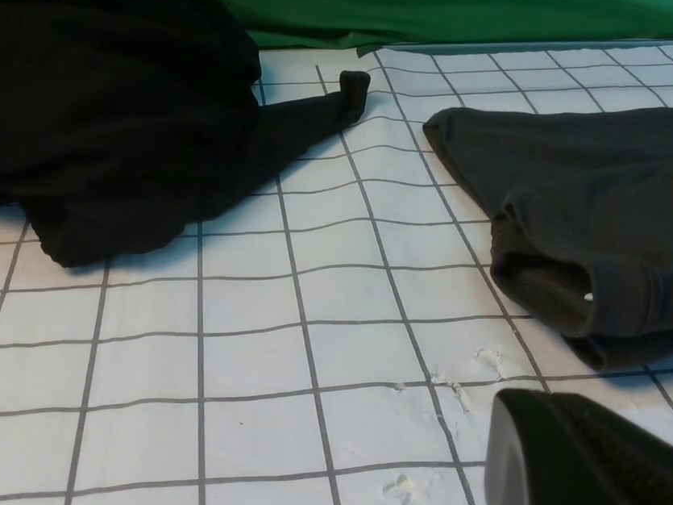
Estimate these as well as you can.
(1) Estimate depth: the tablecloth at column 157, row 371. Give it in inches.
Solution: Approximately 12.0 inches
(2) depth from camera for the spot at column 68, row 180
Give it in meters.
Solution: Approximately 0.341 meters
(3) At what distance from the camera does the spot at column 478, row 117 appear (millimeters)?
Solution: Approximately 489 millimeters
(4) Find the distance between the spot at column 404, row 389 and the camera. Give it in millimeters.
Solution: Approximately 306 millimeters
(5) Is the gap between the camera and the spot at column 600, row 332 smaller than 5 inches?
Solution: No
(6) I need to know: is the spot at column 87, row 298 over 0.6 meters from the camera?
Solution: No
